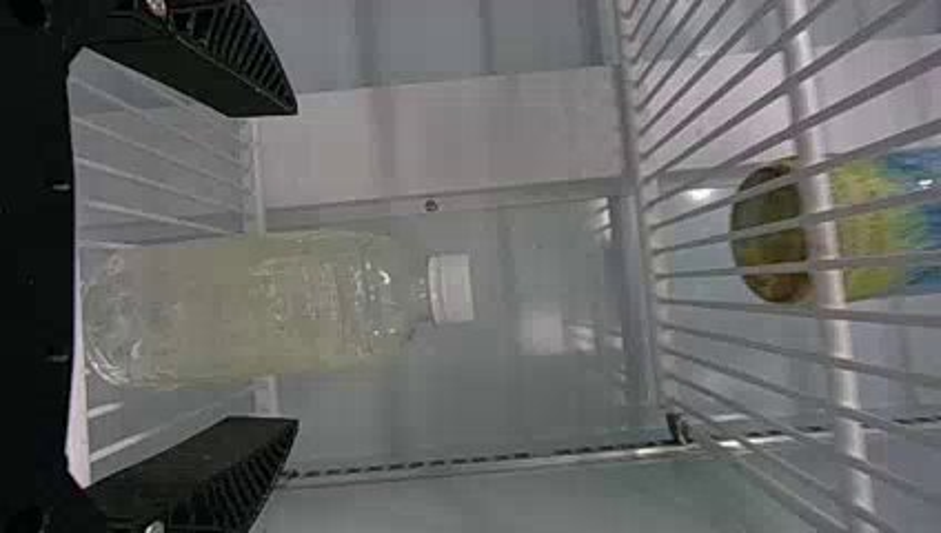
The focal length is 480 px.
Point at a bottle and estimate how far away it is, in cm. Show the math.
Position in the image: (227, 309)
Edge pixels: (269, 239), (283, 371)
Size in the image = sqrt((283 - 269)^2 + (371 - 239)^2) = 133 px
Real size ≈ 5.4 cm
Distance from the camera = focal length * real size / size in the image = 480 * 5.4 / 133 = 19.5 cm
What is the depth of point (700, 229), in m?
0.35
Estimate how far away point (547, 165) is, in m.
0.35
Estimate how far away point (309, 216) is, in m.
0.36
